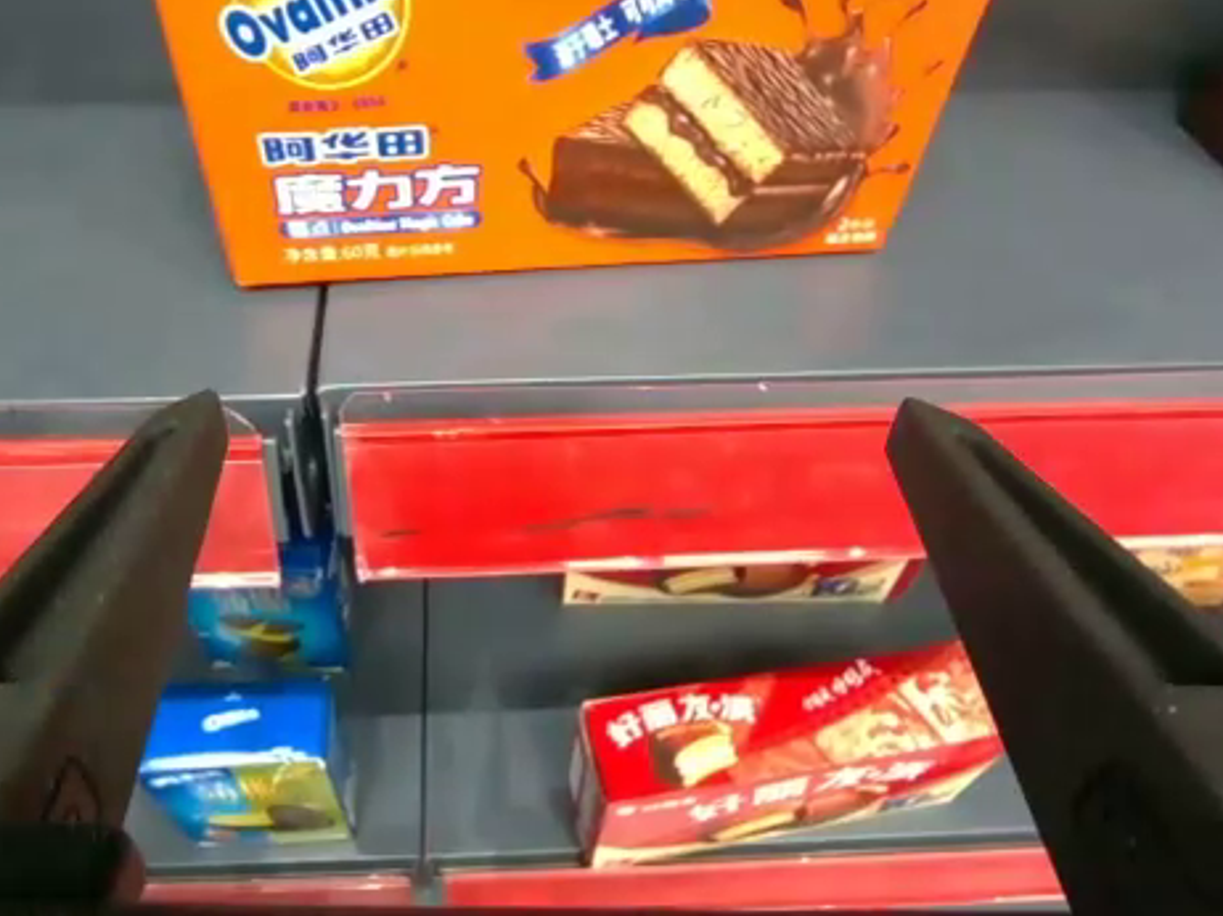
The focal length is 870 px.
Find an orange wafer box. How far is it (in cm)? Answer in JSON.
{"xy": [559, 120], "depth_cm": 20.5}
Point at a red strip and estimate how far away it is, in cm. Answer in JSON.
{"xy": [721, 477], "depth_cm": 21.3}
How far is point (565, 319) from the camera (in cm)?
22.6
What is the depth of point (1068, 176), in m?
0.269
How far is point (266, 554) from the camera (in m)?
0.221
